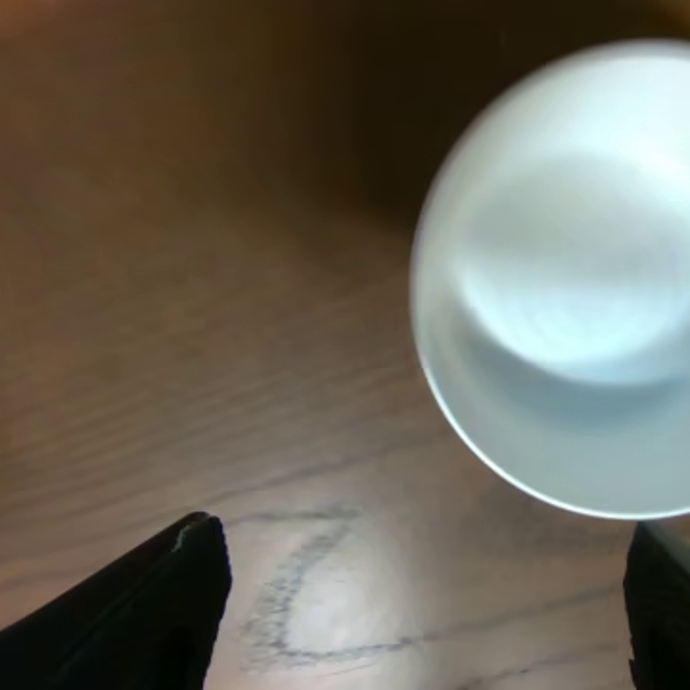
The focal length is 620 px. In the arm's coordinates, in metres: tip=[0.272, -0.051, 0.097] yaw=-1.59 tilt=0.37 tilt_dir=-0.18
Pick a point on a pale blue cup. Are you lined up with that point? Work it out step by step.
Pale blue cup: at (643, 278)
Where the gripper would land: (398, 428)
Error right in the image ≈ 0.078 m
Error up in the image ≈ 0.050 m
Image right, in the arm's axes = (cos(yaw), sin(yaw)) = (cos(-1.59), sin(-1.59)) = (-0.019, -1.000)
Image up, in the arm's axes = (-sin(yaw), cos(yaw)) = (1.000, -0.019)
Move = error right × image right + error up × image up = 0.078 × (-0.019, -1.000) + 0.050 × (1.000, -0.019) = (0.049, -0.079) m
Goal = tip + move = (0.272, -0.051) + (0.049, -0.079) = (0.321, -0.130) m
Length of the move = √(0.049² + (-0.079)²) = 0.093 m
Lined up (within 0.02 m)? 0.093 ≥ 0.02, so no
